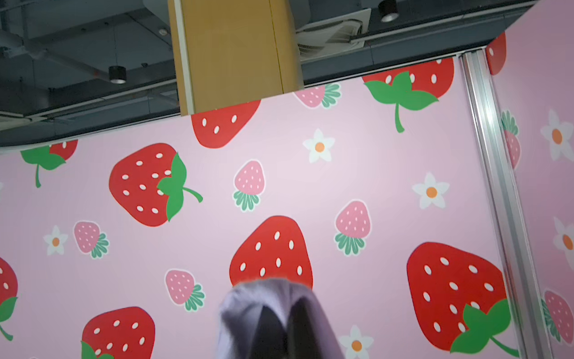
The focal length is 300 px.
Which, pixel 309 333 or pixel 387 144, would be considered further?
pixel 387 144

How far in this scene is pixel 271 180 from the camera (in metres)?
0.619

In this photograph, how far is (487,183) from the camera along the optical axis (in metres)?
0.547

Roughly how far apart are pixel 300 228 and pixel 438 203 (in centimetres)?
26.0

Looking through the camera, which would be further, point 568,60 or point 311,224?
point 311,224

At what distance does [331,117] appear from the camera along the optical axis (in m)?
0.591

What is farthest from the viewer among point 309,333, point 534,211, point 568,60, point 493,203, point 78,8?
point 78,8

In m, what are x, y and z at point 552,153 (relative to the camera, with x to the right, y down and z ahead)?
(0.351, -0.034, 0.399)

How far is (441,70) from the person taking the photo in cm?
54.9

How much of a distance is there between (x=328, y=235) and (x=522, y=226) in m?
0.325

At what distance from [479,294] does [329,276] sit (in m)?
0.262

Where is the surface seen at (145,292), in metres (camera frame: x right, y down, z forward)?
(-0.301, 0.219, 0.678)

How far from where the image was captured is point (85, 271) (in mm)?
700

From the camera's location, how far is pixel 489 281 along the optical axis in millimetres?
559

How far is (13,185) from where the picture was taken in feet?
2.375

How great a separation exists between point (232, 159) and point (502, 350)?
581 millimetres

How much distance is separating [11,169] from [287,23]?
161.7 centimetres

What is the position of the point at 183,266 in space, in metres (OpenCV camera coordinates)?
(-0.217, 0.165, 0.661)

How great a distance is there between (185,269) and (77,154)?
357mm

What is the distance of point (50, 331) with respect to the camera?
717mm

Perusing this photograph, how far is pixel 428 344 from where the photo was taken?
58.3 centimetres

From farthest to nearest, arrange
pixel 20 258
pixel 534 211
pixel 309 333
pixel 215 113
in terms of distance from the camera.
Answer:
pixel 20 258 → pixel 215 113 → pixel 534 211 → pixel 309 333
